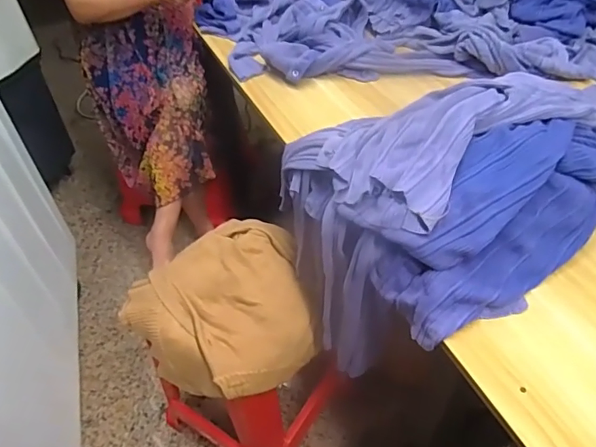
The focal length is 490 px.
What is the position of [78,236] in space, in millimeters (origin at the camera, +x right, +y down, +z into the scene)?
(-731, 42, 1627)

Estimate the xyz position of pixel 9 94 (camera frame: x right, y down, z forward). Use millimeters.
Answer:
(-837, -376, 1419)

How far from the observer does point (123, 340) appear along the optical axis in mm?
1405

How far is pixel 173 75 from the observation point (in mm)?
1154

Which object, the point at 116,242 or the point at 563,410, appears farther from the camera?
the point at 116,242

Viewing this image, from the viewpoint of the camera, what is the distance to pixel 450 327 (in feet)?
1.879

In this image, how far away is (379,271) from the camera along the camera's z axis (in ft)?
2.084

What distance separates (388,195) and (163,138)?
0.722m

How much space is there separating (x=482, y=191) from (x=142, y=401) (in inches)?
41.50

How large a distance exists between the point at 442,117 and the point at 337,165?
0.151m

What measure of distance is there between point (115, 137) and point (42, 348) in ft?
2.081

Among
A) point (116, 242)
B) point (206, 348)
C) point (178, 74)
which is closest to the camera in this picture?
point (206, 348)

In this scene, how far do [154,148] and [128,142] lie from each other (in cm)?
21.6

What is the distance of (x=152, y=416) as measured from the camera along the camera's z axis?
124.3 cm

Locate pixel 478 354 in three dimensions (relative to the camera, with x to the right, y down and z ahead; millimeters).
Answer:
(206, 150, 557)

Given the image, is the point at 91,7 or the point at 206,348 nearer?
the point at 206,348

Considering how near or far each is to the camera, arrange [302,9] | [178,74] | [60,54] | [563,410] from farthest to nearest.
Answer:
[60,54]
[178,74]
[302,9]
[563,410]

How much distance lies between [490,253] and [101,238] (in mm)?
1388

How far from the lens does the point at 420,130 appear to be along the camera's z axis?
0.621m

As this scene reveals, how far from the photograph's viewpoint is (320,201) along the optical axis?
0.746 metres

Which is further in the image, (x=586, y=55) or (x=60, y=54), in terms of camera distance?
(x=60, y=54)

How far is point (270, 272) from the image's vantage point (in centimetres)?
90.4

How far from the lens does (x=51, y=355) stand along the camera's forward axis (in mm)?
946
